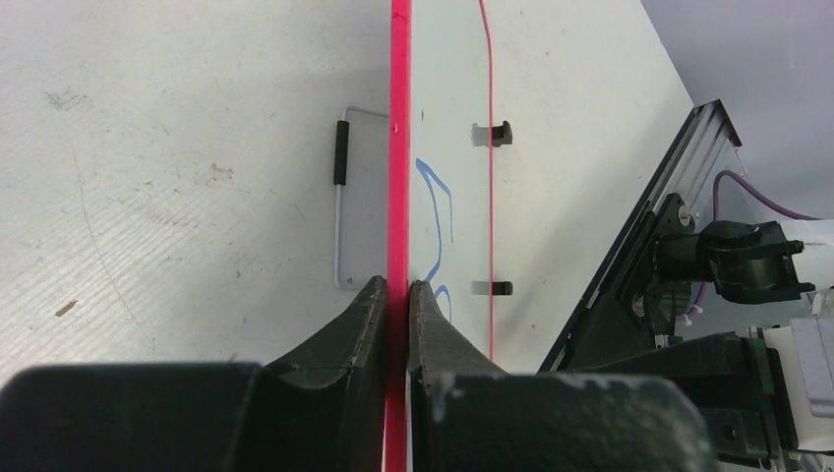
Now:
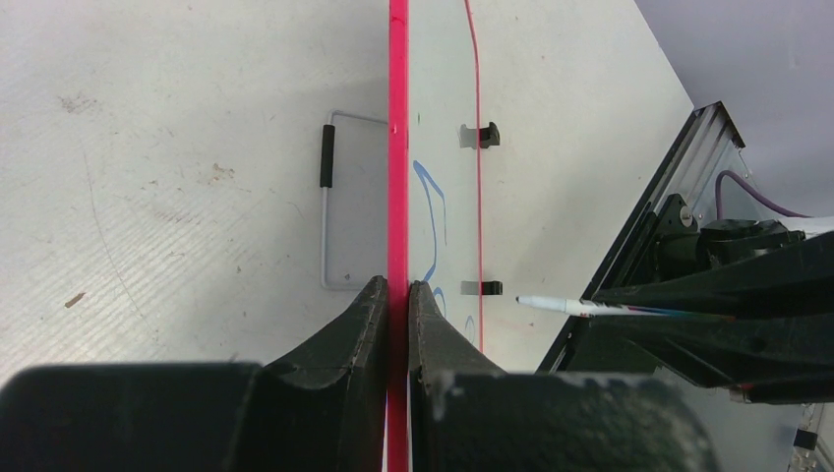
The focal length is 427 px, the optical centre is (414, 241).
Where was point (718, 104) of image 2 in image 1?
[717, 102]
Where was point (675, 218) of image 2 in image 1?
[673, 218]
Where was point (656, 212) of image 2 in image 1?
[655, 212]
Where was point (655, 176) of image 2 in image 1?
[655, 175]
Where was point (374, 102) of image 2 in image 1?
[378, 98]
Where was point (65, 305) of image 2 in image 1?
[55, 314]
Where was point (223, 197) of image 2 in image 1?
[222, 198]
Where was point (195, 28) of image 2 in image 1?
[191, 19]
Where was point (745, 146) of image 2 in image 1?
[742, 144]
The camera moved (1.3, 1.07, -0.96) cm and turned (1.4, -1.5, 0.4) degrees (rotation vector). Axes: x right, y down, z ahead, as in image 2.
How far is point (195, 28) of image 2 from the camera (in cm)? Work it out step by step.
Match in image 1: (191, 19)
Lens distortion: small
Without the rotation = (191, 19) rotated by (-1.4, 1.5, -0.4) degrees = (206, 36)
Shift in x = 206 - 195 = 11 px
Pixels from centre = 206 - 414 = -208 px
Depth = (focal length × move right - pixels from centre × move ahead) / shift = (427 × 1.3 - (-208) × (-0.96)) / 11 = (555.1 - 199.68) / 11 = 355.42 / 11 = 32.3 cm
